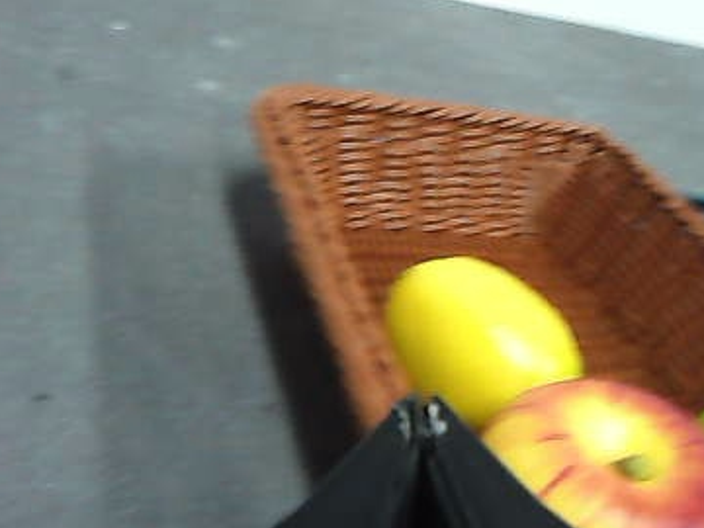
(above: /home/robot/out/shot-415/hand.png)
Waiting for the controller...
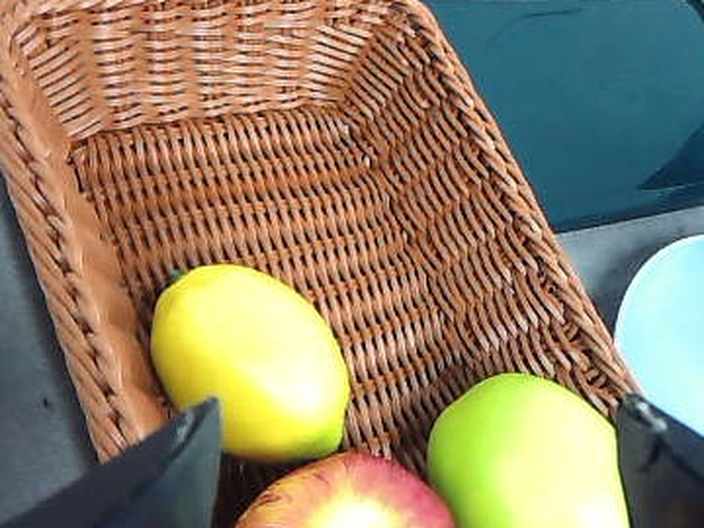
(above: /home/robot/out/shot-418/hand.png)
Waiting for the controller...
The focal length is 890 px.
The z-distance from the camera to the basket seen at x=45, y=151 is 12 inches.
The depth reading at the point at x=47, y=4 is 13 inches.
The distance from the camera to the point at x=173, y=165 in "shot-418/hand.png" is 15 inches.
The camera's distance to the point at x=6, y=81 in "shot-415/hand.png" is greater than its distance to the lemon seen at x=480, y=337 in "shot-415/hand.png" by 7 inches.
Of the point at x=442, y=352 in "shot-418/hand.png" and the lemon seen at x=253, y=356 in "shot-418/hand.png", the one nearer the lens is the lemon seen at x=253, y=356 in "shot-418/hand.png".
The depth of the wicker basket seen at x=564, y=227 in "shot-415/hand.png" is 17 inches.
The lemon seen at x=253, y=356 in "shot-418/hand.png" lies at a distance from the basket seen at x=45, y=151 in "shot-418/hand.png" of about 4 inches.
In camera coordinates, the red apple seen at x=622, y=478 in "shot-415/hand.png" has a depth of 8 inches.
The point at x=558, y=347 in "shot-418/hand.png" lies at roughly 14 inches from the camera.
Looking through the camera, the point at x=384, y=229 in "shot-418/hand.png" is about 16 inches away.
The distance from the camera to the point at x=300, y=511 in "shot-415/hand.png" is 4 inches.
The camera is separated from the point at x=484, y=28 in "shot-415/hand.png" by 30 inches.
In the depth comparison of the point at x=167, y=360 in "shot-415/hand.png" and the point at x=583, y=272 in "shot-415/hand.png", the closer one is the point at x=167, y=360 in "shot-415/hand.png".
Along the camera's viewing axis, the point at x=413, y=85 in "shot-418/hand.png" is 16 inches out.
